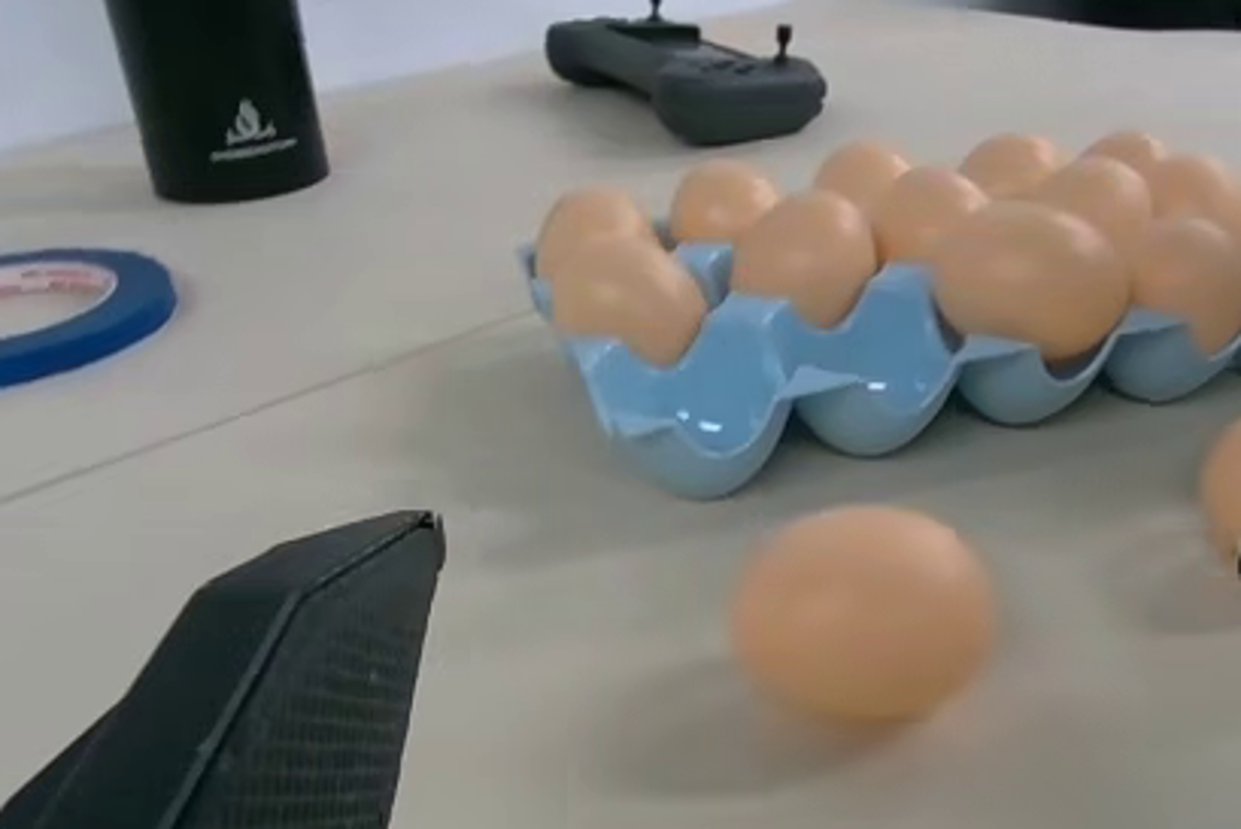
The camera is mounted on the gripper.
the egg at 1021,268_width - 36 millimeters
